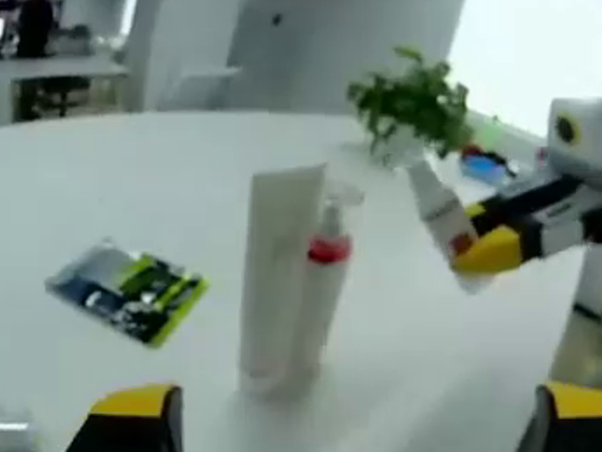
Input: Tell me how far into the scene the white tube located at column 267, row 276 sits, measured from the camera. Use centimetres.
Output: Somewhere near 22.7 cm.
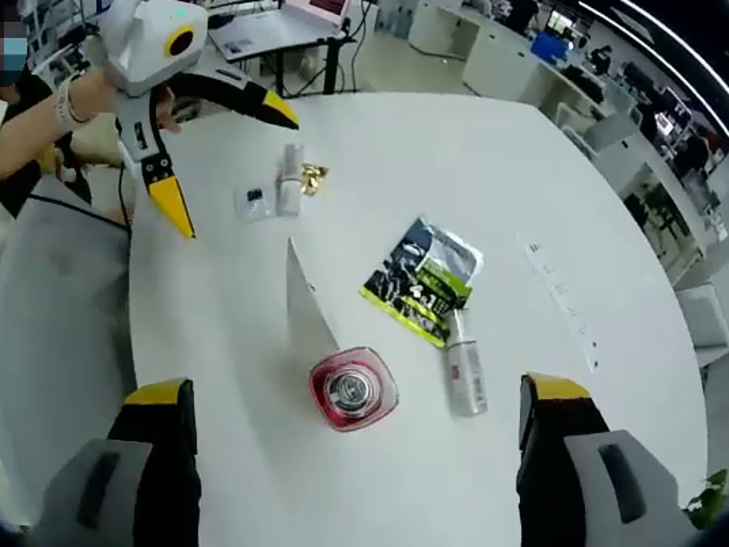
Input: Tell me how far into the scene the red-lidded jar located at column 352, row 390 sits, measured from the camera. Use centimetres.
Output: Somewhere near 13.0 cm.
